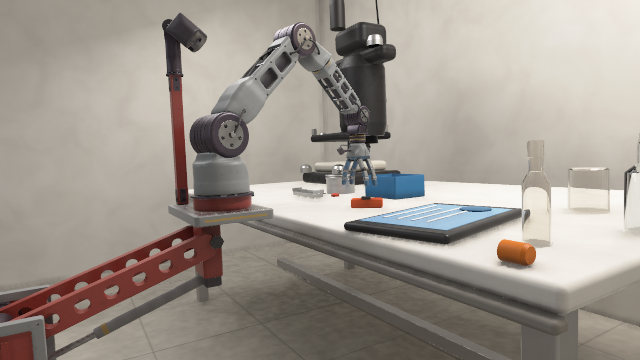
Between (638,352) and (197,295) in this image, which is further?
(197,295)

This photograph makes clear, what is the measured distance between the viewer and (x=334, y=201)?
1789mm

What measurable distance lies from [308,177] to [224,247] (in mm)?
1687

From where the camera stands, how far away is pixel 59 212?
3463mm

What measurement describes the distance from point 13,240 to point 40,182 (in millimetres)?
506

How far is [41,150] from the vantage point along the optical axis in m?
3.38

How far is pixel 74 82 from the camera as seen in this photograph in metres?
3.49

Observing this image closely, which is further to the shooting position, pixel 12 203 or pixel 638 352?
pixel 12 203

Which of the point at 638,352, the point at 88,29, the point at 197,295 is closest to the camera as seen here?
the point at 638,352

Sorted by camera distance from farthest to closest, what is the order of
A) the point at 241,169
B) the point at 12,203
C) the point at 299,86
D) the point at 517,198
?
the point at 299,86 → the point at 12,203 → the point at 517,198 → the point at 241,169

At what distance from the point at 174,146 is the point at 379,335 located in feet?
5.07

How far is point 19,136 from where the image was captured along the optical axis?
330.4cm

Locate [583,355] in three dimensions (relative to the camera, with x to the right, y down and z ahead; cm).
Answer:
(123.6, 82.3, 190.5)

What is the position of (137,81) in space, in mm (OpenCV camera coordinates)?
(-1682, -908, 3742)

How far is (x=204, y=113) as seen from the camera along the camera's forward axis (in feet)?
13.35

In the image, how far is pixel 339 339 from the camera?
7.112 feet

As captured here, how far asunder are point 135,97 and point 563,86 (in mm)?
3423

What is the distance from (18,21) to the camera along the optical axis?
3.28 m

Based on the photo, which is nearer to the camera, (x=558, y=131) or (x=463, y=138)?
(x=558, y=131)

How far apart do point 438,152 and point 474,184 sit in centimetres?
97.9

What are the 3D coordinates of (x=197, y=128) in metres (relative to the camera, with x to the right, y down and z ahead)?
(-0.332, -0.140, 1.102)

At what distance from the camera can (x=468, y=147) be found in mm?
3050

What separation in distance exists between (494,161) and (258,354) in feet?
6.63
